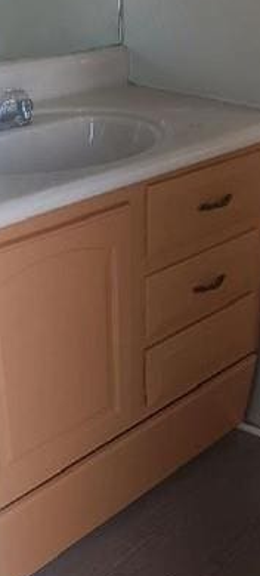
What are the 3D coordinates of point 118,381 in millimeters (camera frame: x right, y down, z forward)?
(-22, 182, 1478)

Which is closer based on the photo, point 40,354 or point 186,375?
point 40,354

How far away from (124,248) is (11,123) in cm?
43

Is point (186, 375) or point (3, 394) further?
point (186, 375)

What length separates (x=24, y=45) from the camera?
1.78m

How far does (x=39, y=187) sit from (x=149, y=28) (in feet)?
2.47

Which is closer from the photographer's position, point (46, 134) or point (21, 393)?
point (21, 393)

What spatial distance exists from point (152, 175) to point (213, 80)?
484 mm

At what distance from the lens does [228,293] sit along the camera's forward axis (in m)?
1.68

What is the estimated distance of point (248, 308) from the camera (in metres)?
1.76

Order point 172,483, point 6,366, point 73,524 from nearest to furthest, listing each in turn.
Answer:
point 6,366 → point 73,524 → point 172,483

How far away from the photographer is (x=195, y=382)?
1.70 metres

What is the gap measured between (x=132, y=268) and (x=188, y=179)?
198 millimetres

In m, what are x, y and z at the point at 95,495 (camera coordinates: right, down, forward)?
(-0.07, 0.43, 1.54)

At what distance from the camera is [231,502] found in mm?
1740

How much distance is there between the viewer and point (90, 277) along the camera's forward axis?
1.32 meters

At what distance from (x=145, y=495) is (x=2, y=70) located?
99 centimetres

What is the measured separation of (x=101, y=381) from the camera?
4.72 ft

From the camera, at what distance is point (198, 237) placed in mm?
1526

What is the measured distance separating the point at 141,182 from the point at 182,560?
31.5 inches

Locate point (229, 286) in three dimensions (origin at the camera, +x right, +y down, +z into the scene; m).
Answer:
(0.22, 0.00, 1.67)

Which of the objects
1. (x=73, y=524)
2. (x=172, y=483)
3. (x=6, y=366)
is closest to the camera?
(x=6, y=366)

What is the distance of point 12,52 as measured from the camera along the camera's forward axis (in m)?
1.75
